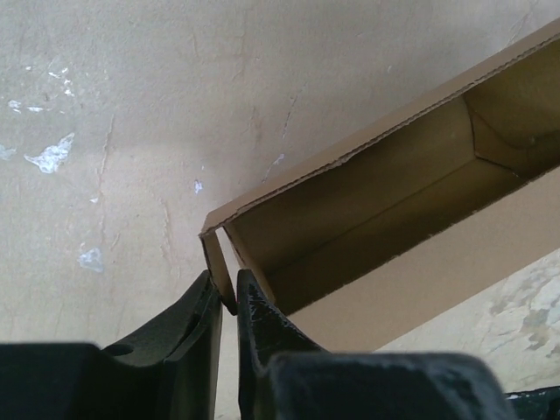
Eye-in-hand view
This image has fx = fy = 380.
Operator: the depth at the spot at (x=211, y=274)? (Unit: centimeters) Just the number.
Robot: 13.0
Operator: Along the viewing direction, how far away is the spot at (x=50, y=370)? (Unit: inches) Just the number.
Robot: 1.2
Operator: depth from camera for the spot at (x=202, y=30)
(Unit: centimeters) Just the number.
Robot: 20.5
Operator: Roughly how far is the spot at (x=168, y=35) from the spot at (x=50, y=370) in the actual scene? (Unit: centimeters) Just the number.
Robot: 20.8
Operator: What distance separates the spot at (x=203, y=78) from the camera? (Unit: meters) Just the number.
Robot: 0.213
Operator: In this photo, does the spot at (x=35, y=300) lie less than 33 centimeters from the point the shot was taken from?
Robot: yes
